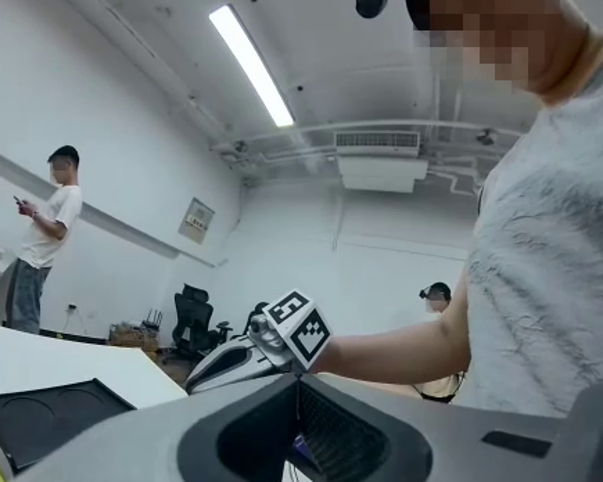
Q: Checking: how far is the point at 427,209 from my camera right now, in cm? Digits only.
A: 231.2
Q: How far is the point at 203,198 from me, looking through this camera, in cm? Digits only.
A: 264.0
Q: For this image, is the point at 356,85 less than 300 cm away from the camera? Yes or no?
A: Yes.
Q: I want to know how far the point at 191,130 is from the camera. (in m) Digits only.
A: 2.339
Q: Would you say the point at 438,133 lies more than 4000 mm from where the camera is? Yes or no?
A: No.
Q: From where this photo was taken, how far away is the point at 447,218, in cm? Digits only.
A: 219.9
